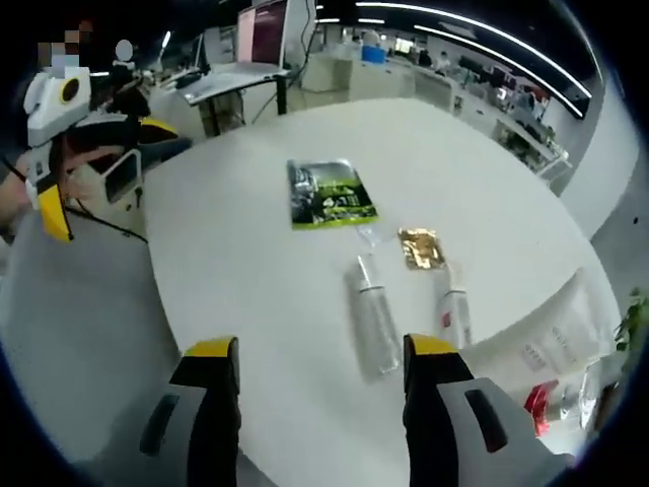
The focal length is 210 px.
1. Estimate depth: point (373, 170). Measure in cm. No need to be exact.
37 centimeters
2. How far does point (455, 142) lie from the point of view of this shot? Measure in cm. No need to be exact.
52 centimeters
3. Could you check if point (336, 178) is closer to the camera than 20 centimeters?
nope
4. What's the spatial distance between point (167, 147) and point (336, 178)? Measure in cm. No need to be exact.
140 centimeters
